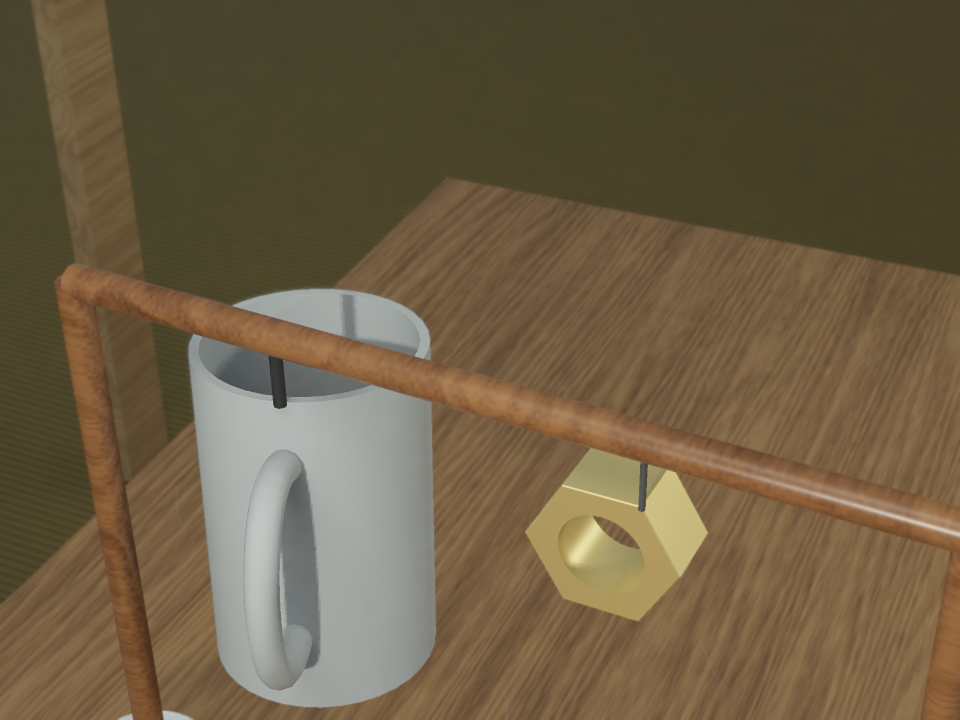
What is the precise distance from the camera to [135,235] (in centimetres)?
201.7

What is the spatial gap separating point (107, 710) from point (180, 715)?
182 millimetres

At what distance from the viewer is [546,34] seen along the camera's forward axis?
343.7 cm

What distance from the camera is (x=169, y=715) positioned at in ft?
2.519

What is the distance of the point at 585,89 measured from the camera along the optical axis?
319.2 cm

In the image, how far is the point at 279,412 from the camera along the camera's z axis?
0.461 m

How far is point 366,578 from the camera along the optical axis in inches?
19.43

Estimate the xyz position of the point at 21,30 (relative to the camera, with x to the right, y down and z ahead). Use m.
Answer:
(-0.982, -0.706, 3.499)

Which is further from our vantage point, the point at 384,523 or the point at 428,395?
the point at 384,523

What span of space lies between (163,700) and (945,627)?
25.21 inches

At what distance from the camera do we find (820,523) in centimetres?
106.5

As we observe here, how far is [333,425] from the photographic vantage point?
0.464 meters

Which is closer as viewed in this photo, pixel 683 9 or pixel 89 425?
pixel 89 425

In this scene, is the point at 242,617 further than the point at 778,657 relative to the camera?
No

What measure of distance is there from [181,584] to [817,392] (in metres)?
0.480

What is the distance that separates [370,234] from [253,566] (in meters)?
2.276

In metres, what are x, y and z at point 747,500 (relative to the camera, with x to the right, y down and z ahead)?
(0.178, 0.093, 1.087)
